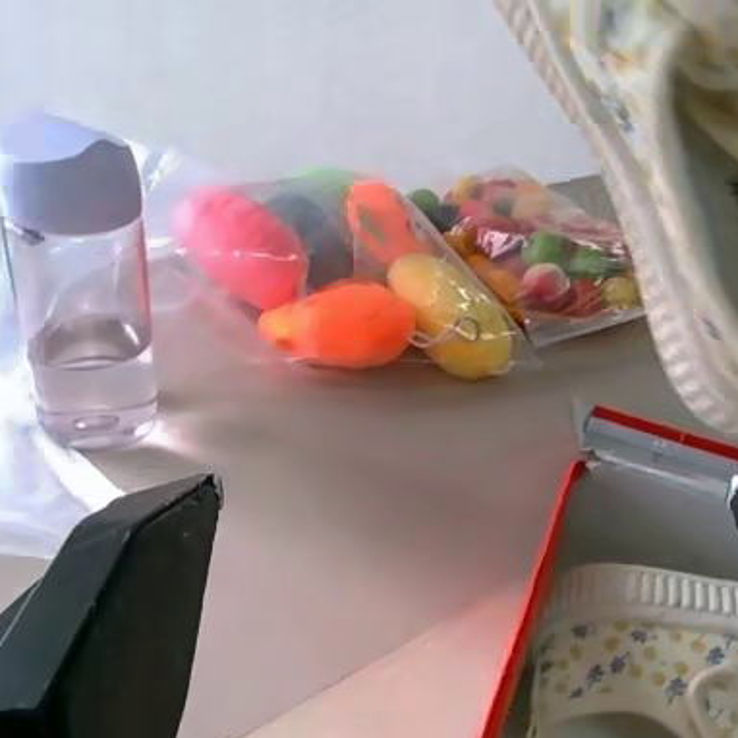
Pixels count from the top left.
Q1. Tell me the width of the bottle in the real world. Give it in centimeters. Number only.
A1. 5.3

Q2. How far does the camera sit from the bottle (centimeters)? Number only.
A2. 28.0

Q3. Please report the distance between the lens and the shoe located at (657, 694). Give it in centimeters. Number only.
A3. 22.8

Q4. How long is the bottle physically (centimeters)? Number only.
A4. 13.2

